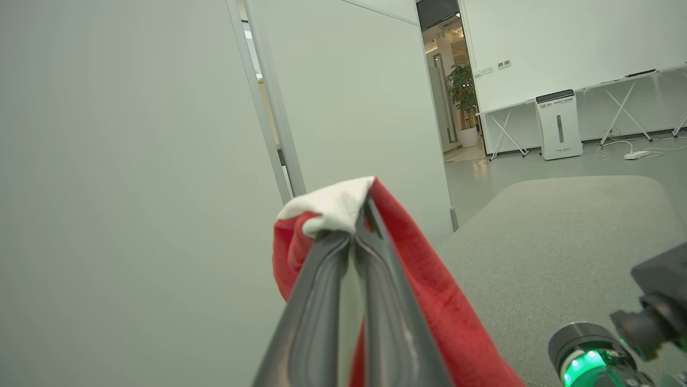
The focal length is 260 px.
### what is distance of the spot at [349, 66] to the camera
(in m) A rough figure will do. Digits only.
0.94

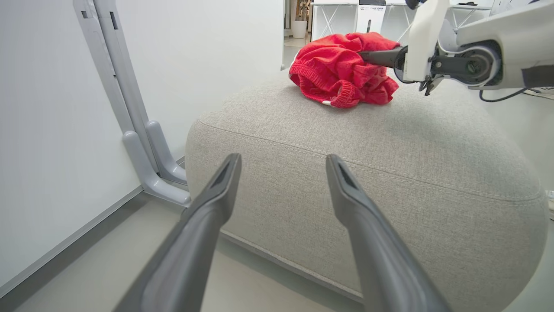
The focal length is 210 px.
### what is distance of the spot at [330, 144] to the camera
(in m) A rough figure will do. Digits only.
0.29

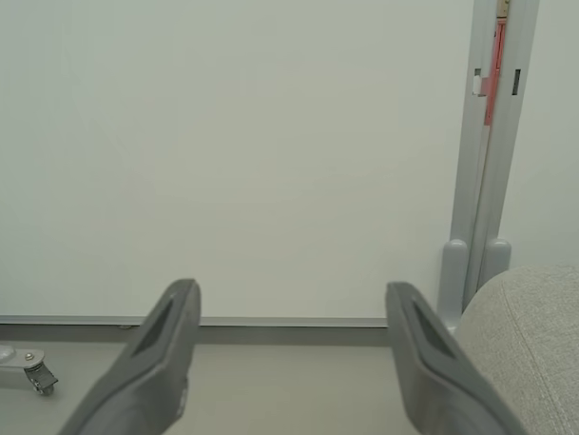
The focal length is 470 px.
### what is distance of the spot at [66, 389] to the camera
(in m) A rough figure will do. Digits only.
0.82

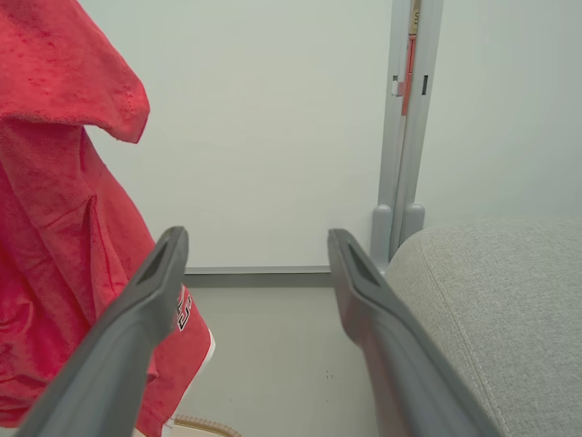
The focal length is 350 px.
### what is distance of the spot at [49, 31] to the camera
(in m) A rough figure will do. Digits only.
0.13

